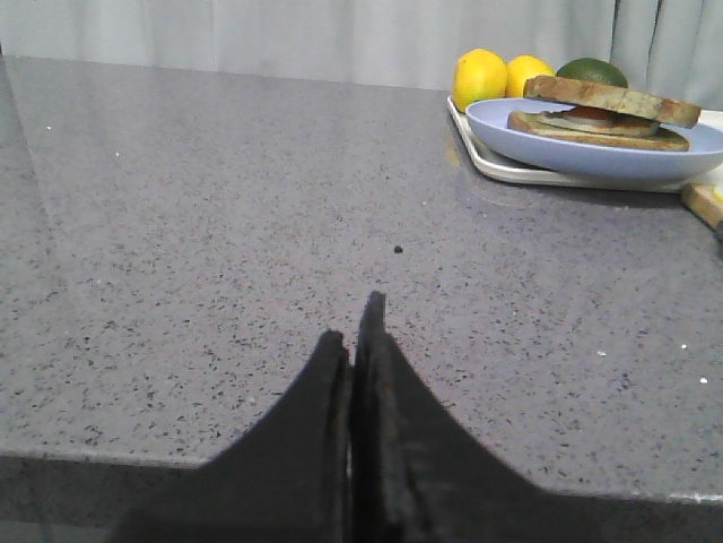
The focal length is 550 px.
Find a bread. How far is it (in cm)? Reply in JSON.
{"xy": [543, 87], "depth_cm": 45.5}
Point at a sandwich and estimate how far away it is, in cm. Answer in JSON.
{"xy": [611, 115], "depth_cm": 47.0}
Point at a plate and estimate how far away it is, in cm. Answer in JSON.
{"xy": [649, 169], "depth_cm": 40.9}
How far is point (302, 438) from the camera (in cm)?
7.5
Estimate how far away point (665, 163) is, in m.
0.404
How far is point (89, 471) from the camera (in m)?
0.194
